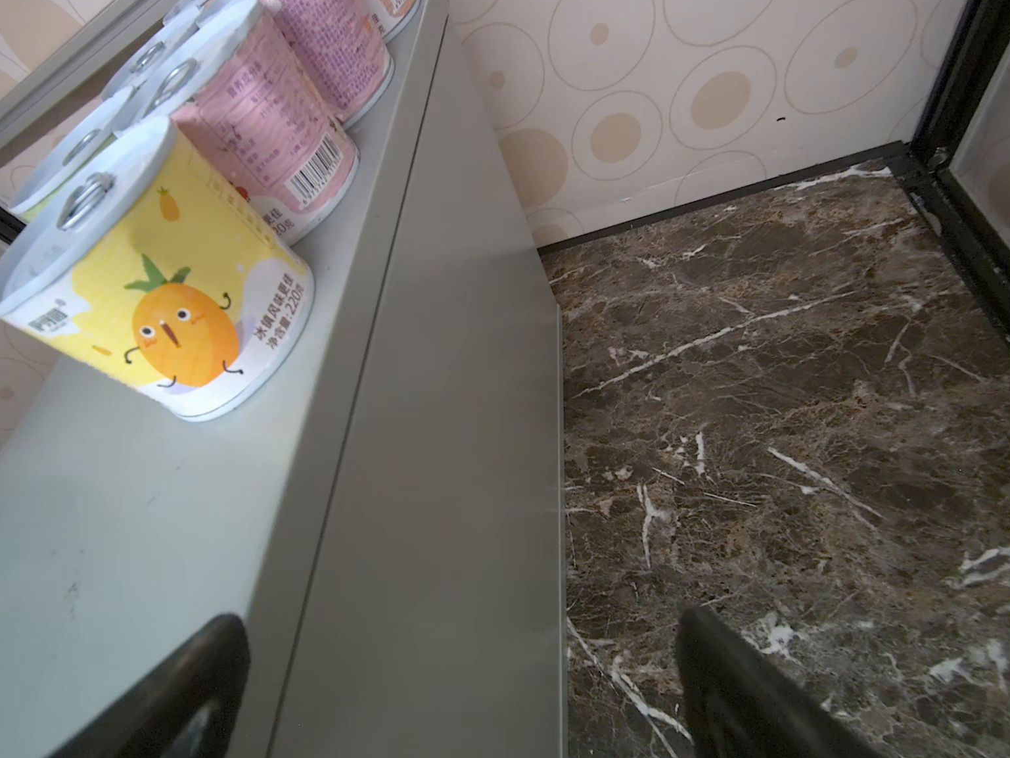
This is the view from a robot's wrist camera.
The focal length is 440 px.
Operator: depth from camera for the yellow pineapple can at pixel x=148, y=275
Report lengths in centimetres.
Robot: 11.9 cm
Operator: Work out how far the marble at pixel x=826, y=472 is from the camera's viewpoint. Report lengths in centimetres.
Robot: 36.6 cm
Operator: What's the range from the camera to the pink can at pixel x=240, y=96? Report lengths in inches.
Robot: 6.3 in
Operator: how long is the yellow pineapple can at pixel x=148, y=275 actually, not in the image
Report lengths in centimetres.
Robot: 9.3 cm
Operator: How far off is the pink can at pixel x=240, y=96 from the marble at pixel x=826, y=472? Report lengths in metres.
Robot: 0.467 m
